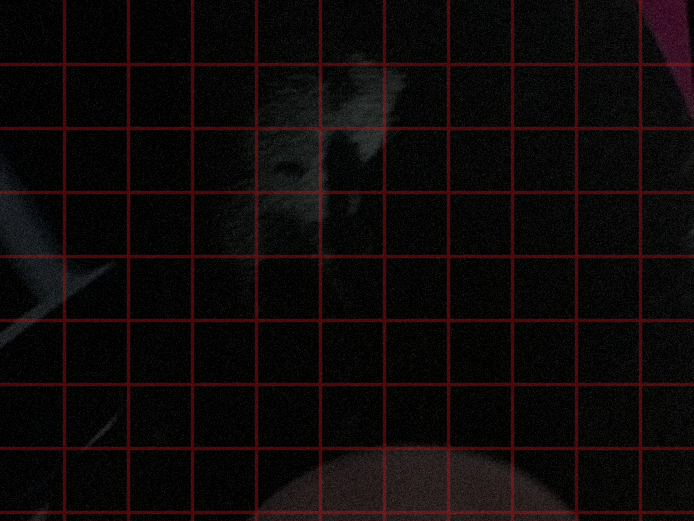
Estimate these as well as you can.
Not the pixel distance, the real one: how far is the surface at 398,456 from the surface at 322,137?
About 0.043 m.

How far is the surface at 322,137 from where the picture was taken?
About 0.111 m.

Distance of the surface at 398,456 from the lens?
About 0.102 m.

